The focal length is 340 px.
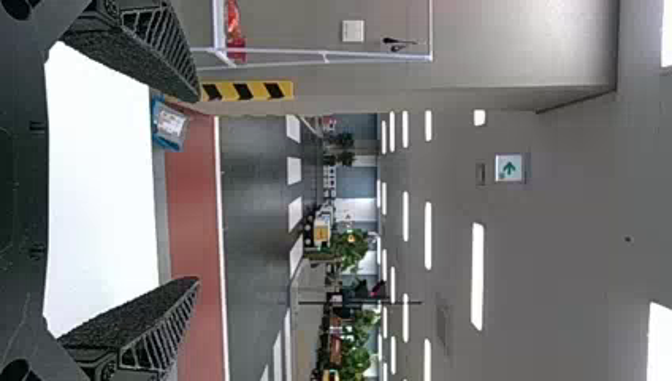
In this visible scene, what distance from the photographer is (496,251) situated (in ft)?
11.89

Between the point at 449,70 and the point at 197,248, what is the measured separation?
2357 mm

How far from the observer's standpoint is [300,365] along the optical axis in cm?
738.0

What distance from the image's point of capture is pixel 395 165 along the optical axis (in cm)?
1037.9

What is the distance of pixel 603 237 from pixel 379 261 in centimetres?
1065.7

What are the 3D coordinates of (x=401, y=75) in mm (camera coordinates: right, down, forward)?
(385, -667, 2012)

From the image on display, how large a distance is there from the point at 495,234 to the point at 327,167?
375.77 inches

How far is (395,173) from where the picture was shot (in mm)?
10398

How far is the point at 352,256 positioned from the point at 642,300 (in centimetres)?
765.0

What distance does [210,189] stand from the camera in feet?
9.53

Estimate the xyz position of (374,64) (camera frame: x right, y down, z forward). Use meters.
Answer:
(0.227, -0.732, 2.011)

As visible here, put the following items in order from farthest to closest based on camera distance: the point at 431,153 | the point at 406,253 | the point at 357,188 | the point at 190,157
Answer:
1. the point at 357,188
2. the point at 406,253
3. the point at 431,153
4. the point at 190,157

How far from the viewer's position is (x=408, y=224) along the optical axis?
8382 mm

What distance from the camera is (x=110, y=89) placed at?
444 millimetres

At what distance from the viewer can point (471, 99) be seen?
91.62 inches

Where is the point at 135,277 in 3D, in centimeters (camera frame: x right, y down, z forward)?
(-29.1, 12.7, 49.4)

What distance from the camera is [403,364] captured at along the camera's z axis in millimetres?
9097

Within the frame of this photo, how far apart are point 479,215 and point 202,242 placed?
121.80 inches

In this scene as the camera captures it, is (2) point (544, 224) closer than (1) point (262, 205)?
Yes

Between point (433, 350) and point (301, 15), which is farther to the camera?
point (433, 350)

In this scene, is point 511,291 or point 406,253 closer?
point 511,291

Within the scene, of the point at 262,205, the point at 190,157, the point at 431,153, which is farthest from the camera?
the point at 431,153

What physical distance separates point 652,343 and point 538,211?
1.23 metres
